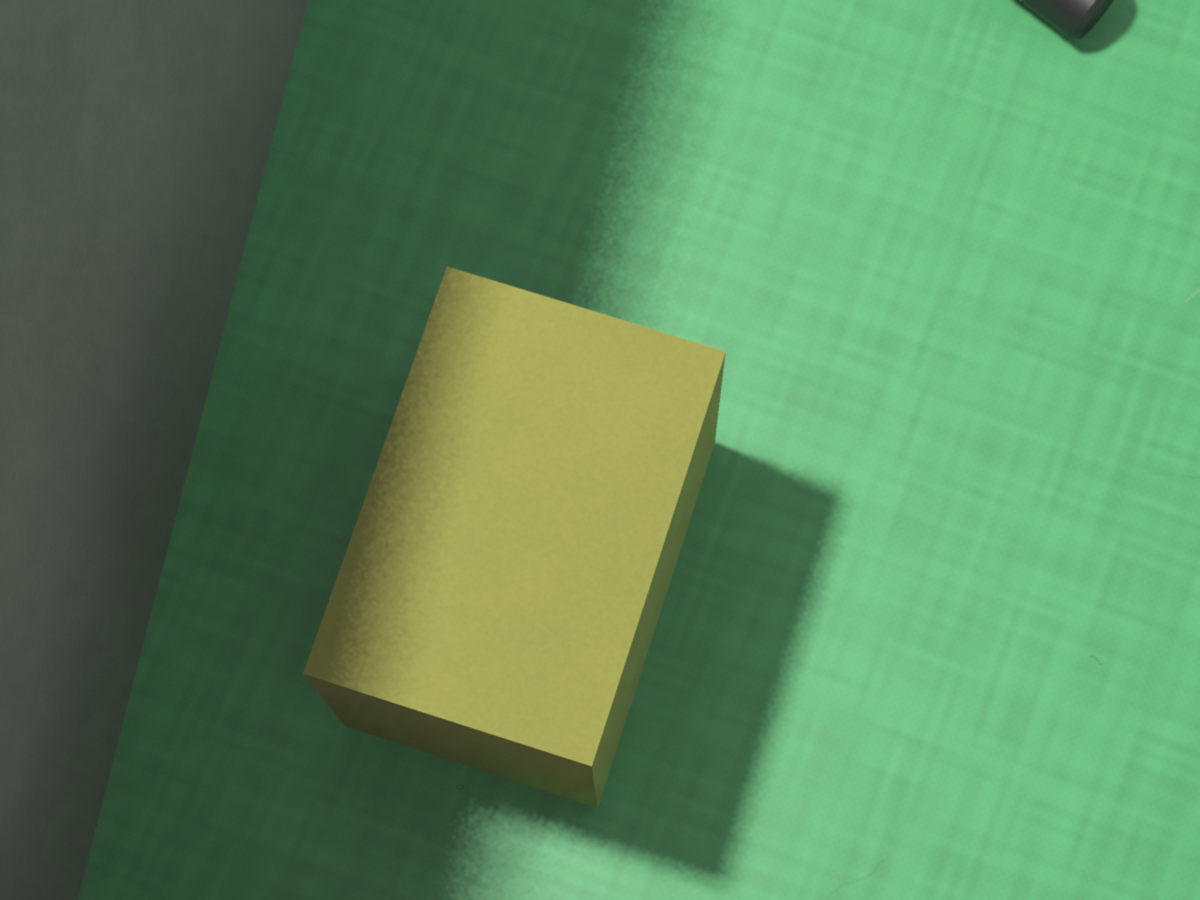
(1) Calculate the distance from the block at (519, 536) to pixel (447, 520). No need to be exact.
Solution: 1 centimetre.
(2) Estimate depth: the block at (519, 536).
Options: 36 centimetres | 16 centimetres
Solution: 36 centimetres
(3) From this vantage point, how far off is pixel (549, 415)?
Options: 68 centimetres | 36 centimetres
Solution: 36 centimetres
(4) How far does pixel (447, 520) lie from the point of view of this shot?
Options: 161 centimetres | 17 centimetres | 36 centimetres | 76 centimetres
Solution: 36 centimetres
(5) Is pixel (683, 389) nearer than 30 centimetres to the camera or not?
Options: Yes | No
Solution: No
(6) How far back from the lens is pixel (90, 782)?
Options: 39 centimetres | 189 centimetres | 86 centimetres | 413 centimetres
Solution: 39 centimetres
(7) Tell me the distance from the camera to pixel (73, 522).
Options: 63 centimetres | 113 centimetres | 35 centimetres | 202 centimetres
Solution: 35 centimetres
